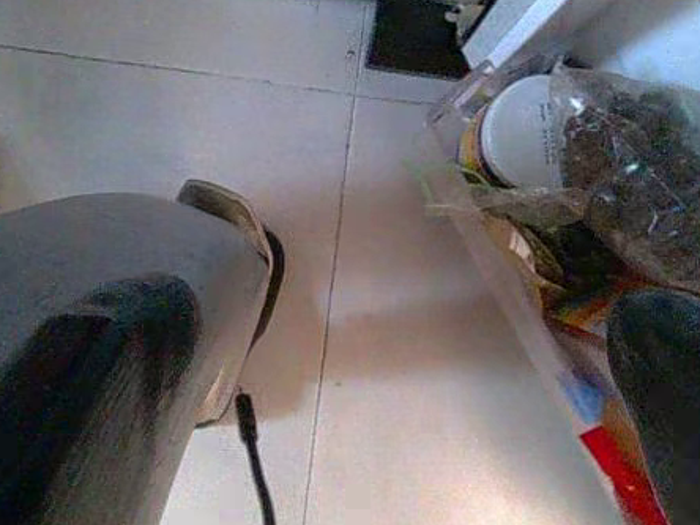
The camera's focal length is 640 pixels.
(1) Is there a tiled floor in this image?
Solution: yep
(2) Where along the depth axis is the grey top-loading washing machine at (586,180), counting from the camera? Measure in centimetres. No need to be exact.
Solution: no grey top-loading washing machine in view
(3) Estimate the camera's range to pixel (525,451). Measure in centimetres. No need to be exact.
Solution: 63 cm
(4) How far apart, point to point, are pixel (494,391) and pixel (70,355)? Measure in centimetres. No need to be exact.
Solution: 60 cm
